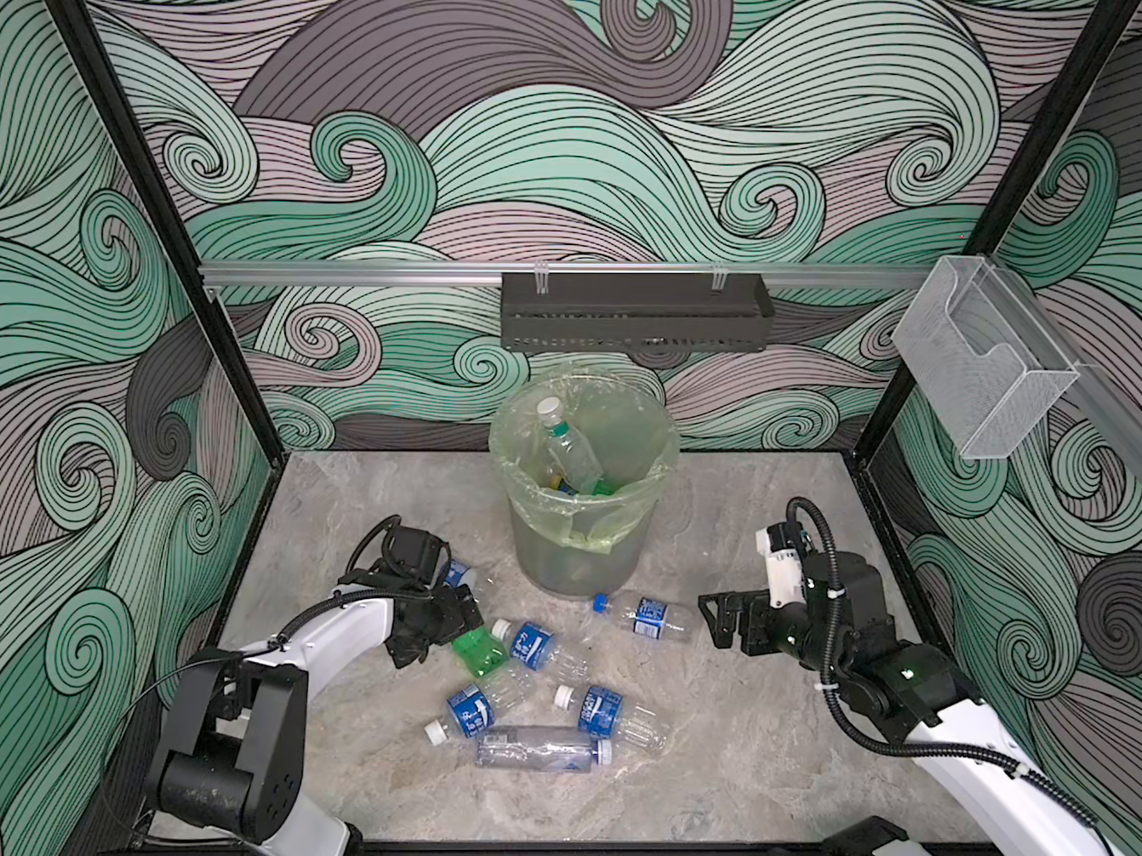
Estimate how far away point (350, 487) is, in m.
1.187
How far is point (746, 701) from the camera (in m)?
0.911
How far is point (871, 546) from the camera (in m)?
1.093
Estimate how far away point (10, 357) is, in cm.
65.8
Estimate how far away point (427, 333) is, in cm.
107.5
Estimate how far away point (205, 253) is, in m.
0.955
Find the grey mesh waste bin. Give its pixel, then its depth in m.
(556, 563), 0.965 m
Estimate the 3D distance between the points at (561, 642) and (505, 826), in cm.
27.3
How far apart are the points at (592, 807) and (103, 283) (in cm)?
92.8
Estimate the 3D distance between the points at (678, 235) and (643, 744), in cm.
73.9
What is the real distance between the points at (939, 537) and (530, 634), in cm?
71.5
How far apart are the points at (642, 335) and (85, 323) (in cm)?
72.5
